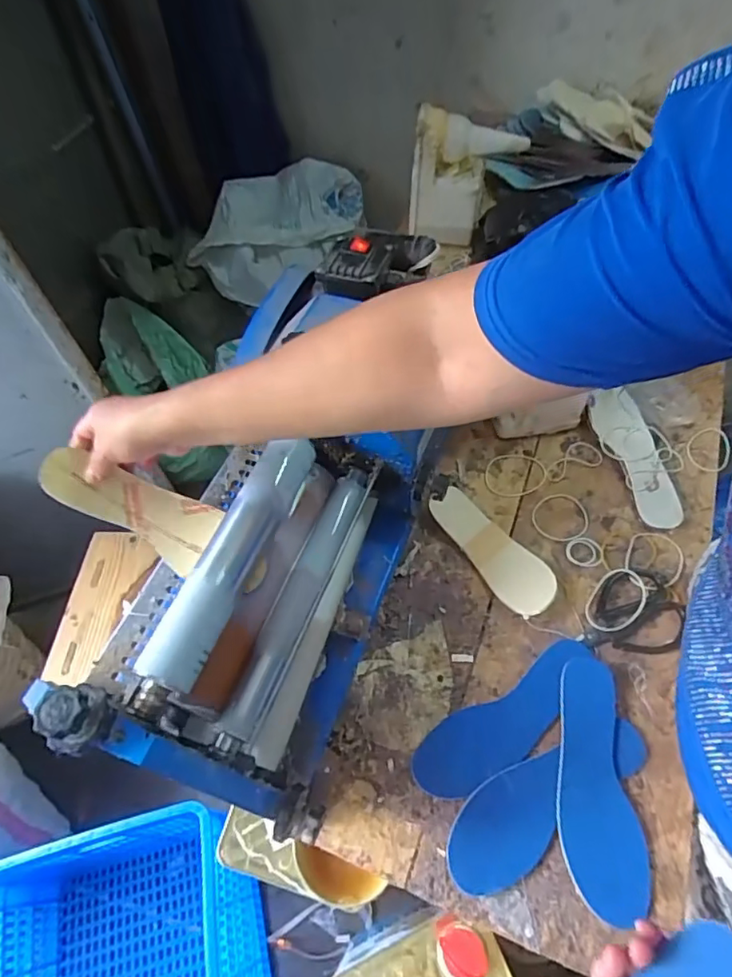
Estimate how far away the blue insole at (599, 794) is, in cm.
53.1
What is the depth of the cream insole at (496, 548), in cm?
66.9
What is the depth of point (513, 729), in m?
0.56
